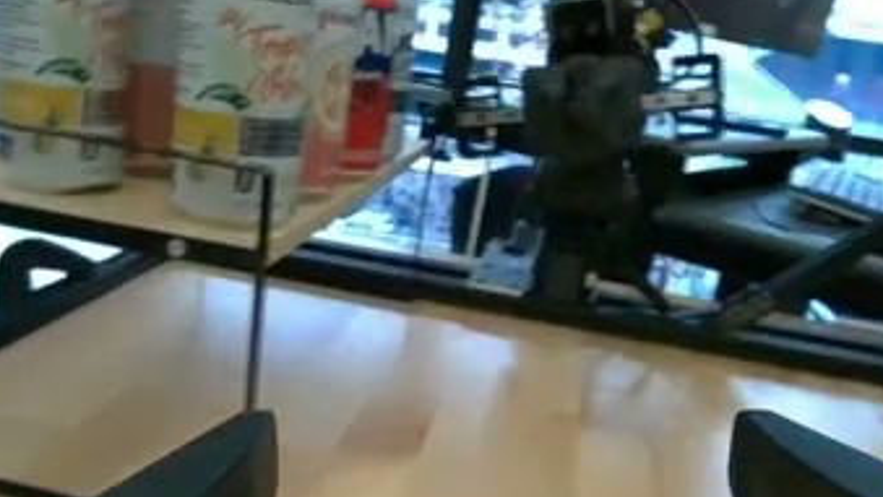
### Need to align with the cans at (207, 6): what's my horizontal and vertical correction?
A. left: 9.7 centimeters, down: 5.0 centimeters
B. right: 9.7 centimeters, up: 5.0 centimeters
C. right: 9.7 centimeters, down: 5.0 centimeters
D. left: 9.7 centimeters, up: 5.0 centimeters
D

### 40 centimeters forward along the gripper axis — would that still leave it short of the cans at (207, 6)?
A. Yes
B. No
B

